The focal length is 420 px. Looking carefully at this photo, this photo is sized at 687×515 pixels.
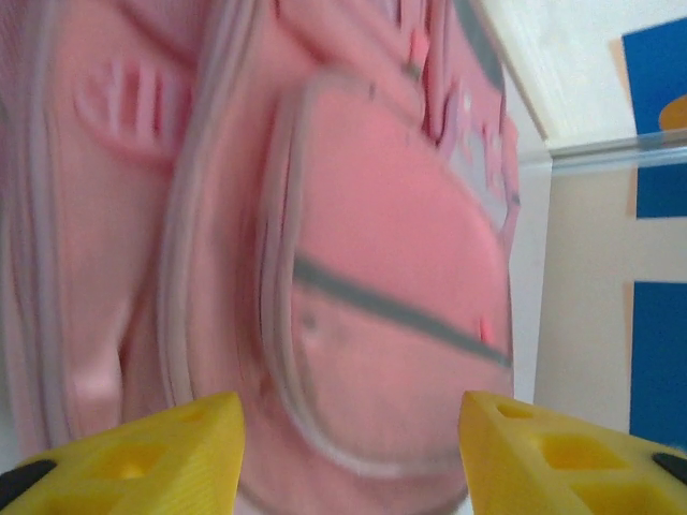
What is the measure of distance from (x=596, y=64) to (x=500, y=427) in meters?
0.680

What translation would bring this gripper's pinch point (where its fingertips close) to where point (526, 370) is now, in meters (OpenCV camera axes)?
(0.279, 0.144, 0.555)

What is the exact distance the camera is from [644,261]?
0.697 meters

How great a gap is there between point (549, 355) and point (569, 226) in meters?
0.242

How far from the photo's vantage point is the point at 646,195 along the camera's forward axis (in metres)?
0.726

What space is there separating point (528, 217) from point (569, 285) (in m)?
0.188

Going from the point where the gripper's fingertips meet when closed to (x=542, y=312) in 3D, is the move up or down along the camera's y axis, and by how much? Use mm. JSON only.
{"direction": "down", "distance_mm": 70}

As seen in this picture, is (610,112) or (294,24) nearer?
(294,24)

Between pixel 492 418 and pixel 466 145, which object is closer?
pixel 492 418

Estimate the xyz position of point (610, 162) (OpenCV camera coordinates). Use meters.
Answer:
(0.486, -0.169, 0.764)

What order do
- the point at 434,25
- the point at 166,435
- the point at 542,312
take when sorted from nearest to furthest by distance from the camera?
the point at 166,435, the point at 434,25, the point at 542,312

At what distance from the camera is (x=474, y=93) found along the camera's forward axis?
0.982 feet

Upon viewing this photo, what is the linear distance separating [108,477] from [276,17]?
0.157 metres

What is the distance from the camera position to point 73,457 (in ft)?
0.216

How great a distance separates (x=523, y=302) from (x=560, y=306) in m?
0.166

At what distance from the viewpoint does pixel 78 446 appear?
0.069 metres

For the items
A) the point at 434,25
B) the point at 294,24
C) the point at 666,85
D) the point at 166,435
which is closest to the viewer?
the point at 166,435

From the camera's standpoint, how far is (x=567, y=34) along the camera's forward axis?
54.6cm

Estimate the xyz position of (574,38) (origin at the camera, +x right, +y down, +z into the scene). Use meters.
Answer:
(0.303, -0.286, 0.550)

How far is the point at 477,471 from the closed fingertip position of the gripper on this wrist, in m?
0.028

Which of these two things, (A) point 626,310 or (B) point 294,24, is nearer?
(B) point 294,24

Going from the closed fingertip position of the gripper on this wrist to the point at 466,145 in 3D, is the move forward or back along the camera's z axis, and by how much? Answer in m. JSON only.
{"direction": "forward", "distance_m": 0.185}

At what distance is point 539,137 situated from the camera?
711 mm

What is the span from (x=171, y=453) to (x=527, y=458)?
56 millimetres

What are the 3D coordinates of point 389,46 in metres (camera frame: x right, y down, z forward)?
(0.024, -0.110, 0.222)

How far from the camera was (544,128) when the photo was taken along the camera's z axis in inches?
29.37

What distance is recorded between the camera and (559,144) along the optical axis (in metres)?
0.788
